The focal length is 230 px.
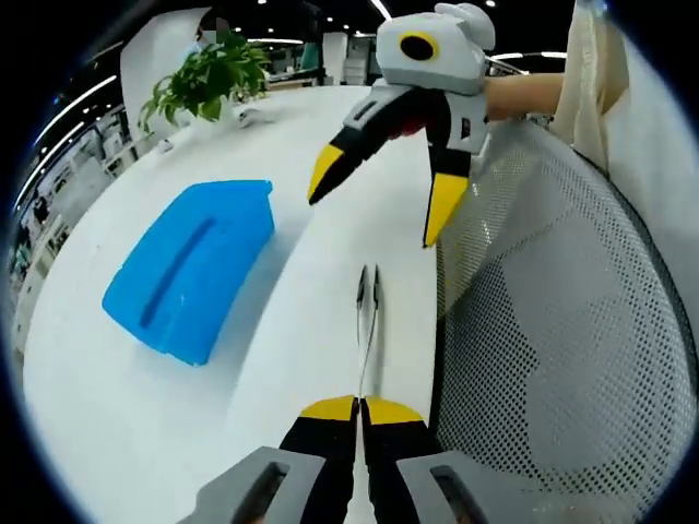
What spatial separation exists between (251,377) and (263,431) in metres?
0.04

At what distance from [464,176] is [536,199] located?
109 millimetres

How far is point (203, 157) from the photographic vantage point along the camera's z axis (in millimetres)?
371

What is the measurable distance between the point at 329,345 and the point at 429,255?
0.12 meters

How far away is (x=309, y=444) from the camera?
63 mm

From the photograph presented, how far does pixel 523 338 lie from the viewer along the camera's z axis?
156 millimetres

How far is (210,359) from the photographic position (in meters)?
0.14

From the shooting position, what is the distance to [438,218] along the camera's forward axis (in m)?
0.13

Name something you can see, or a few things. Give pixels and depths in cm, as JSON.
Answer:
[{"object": "metal tweezers", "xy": [376, 294], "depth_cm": 17.8}]

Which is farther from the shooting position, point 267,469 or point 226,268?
point 226,268

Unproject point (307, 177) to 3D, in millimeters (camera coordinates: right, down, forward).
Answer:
(-76, -149, 289)

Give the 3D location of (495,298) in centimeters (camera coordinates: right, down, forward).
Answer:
(12.4, 1.3, 19.1)

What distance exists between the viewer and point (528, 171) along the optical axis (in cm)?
16.9

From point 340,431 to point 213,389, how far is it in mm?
116

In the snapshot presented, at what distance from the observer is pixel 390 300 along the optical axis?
7.04 inches

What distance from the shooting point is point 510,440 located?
116 mm

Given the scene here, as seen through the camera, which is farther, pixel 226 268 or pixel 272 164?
pixel 272 164

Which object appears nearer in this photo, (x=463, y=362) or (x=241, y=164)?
(x=463, y=362)
